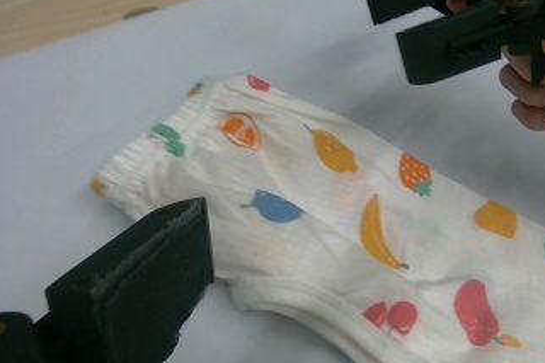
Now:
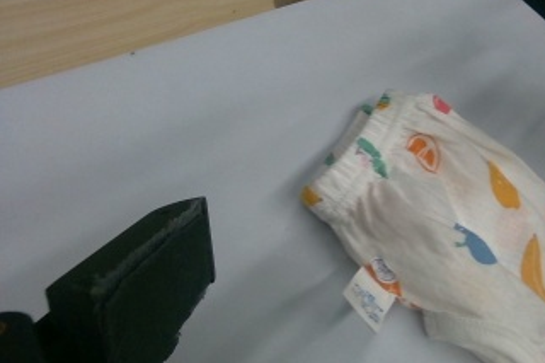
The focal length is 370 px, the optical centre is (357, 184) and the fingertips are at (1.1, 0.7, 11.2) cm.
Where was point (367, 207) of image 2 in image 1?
[151, 185]
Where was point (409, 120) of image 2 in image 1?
[218, 101]
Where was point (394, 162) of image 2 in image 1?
[198, 142]
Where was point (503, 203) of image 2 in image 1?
[334, 168]
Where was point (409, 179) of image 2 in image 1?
[212, 156]
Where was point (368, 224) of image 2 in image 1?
[153, 202]
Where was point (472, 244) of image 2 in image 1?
[267, 205]
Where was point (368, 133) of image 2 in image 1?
[172, 119]
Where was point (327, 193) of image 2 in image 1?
[111, 179]
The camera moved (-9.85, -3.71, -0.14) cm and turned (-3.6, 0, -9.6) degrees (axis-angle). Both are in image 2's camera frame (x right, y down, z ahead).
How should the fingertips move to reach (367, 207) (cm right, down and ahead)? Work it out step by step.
Same point in image 1: (151, 185)
Lens distortion: small
Corrected for the turn = (151, 185) rotated by (3.6, 0, 9.6) degrees = (155, 127)
Parallax in x = 155 - 367 = -212 px
Pixels from centre = 155 - 357 = -202 px
Depth = (focal length · move right - pixels from centre · move ahead) / parallax = (370 · (-9.85) - (-202) · (-0.14)) / (-212) = (-3644.5 - 28.28) / (-212) = -3672.78 / (-212) = 17.3 cm
Right of the camera = (x - centre x) · depth / focal length = (367 - 357) · 17.3 / 370 = 0.5 cm
Down from the camera = (y - centre y) · depth / focal length = (207 - 184) · 17.3 / 370 = 1.1 cm
From the fingertips = (right, down, depth) - fingertips = (0.5, 1.1, 17.3) - (1.1, 0.7, 11.2) = (-0.6, 0.4, 6.1) cm
Would closing now pinch that exact spot? no
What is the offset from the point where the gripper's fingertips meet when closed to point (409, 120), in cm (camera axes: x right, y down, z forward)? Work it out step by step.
Same point in image 1: (218, 101)
Lens distortion: small
Corrected for the turn = (218, 101) rotated by (3.6, 0, 9.6) degrees = (234, 54)
Parallax in x = 234 - 409 = -175 px
Pixels from centre = 234 - 357 = -123 px
Depth = (focal length · move right - pixels from centre · move ahead) / parallax = (370 · (-9.85) - (-123) · (-0.14)) / (-175) = (-3644.5 - 17.22) / (-175) = -3661.72 / (-175) = 20.9 cm
Right of the camera = (x - centre x) · depth / focal length = (409 - 357) · 20.9 / 370 = 2.9 cm
Down from the camera = (y - centre y) · depth / focal length = (120 - 184) · 20.9 / 370 = -3.6 cm
From the fingertips = (right, down, depth) - fingertips = (2.9, -3.6, 20.9) - (1.1, 0.7, 11.2) = (1.8, -4.3, 9.7) cm
Would closing now pinch that exact spot? no
